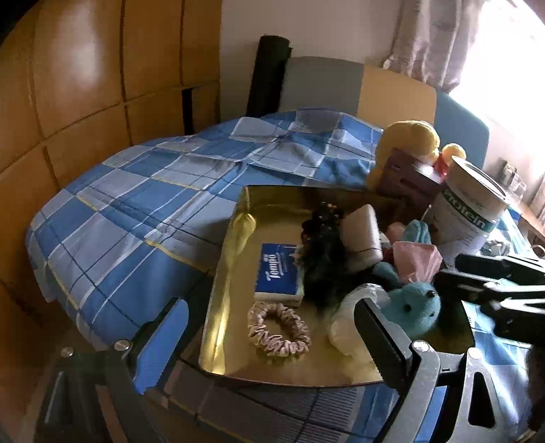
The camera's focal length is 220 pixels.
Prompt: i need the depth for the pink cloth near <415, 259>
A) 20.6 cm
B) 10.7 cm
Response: A) 20.6 cm

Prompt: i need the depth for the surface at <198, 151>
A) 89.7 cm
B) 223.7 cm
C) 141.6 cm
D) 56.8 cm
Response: D) 56.8 cm

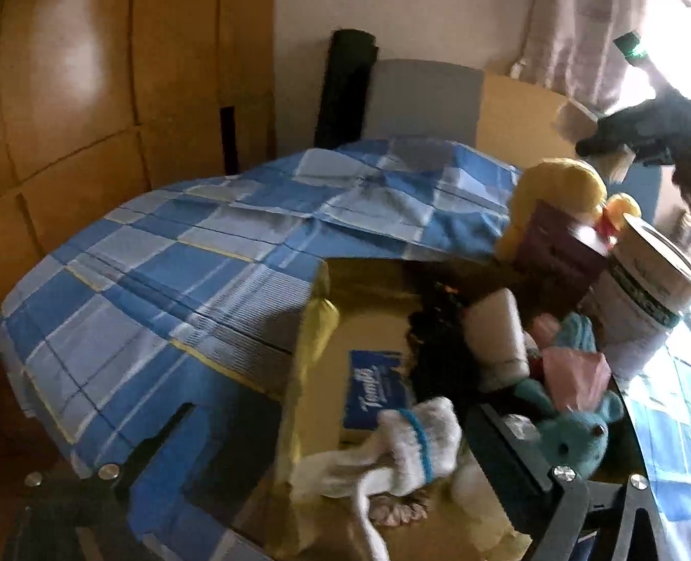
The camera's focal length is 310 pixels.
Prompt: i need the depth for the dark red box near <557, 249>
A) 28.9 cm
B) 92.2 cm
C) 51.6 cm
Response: A) 28.9 cm

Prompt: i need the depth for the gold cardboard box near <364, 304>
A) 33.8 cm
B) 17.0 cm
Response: A) 33.8 cm

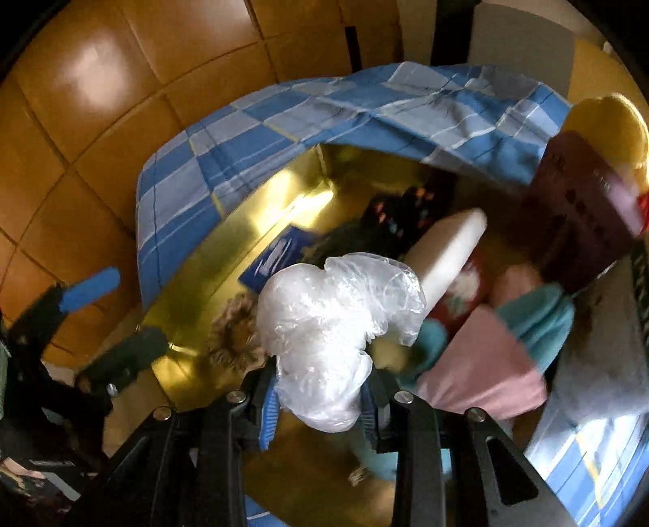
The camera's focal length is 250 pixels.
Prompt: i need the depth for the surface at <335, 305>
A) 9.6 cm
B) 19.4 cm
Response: A) 9.6 cm

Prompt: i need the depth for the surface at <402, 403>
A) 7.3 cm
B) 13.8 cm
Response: A) 7.3 cm

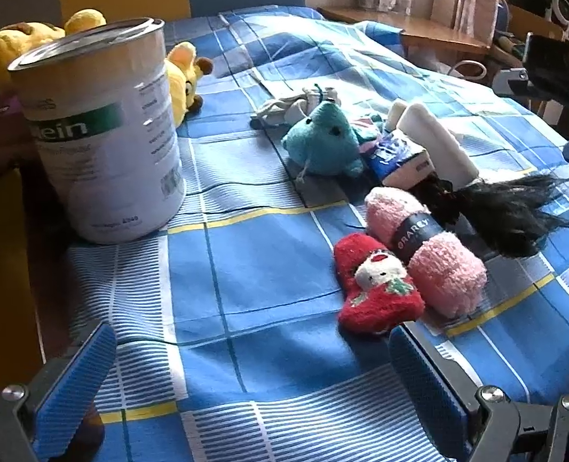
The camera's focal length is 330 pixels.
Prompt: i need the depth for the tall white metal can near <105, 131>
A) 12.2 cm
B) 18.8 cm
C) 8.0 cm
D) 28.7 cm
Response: B) 18.8 cm

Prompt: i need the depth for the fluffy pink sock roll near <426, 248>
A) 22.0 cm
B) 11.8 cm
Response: A) 22.0 cm

